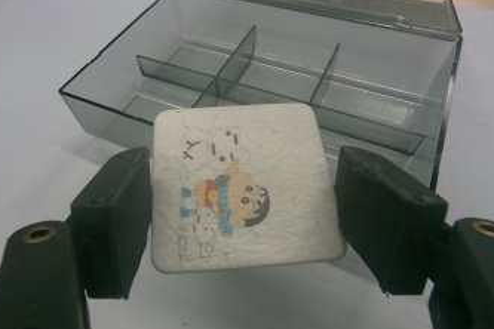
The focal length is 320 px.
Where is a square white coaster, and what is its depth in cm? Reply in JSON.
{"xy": [245, 205], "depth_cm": 8.9}
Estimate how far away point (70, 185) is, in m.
0.190
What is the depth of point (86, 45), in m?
0.273
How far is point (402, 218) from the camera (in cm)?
6.7
